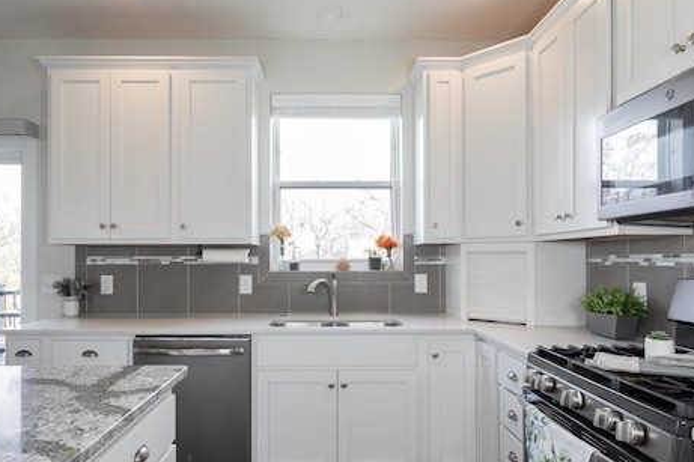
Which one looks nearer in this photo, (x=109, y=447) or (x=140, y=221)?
(x=109, y=447)

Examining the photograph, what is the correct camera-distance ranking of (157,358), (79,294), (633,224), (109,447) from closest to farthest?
(109,447)
(633,224)
(157,358)
(79,294)

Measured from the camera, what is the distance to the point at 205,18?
2.86 meters

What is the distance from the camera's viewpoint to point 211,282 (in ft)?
9.92

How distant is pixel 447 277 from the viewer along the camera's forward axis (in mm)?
3047

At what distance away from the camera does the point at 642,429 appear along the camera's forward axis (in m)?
1.10

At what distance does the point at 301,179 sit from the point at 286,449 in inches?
69.3

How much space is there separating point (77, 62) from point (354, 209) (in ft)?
6.35

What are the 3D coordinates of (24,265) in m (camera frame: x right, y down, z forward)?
(-2.17, 0.24, 3.01)

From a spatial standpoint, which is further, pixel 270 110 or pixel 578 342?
pixel 270 110

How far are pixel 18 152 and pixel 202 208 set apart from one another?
1454 mm

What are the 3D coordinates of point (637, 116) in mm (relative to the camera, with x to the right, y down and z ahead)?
(1007, -394, 1607)

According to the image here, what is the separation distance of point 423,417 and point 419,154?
1556mm

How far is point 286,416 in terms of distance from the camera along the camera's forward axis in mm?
2360

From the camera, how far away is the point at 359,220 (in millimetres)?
3223

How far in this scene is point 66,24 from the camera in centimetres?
293

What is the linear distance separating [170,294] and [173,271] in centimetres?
15

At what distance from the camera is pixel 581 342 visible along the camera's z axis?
2020 mm

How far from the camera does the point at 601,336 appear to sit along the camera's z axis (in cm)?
214

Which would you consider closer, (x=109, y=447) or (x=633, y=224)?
(x=109, y=447)

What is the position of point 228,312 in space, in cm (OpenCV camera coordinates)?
(-80, 55, 300)

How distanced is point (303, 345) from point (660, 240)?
1.76 m

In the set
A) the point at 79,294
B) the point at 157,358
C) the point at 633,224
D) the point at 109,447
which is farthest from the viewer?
the point at 79,294
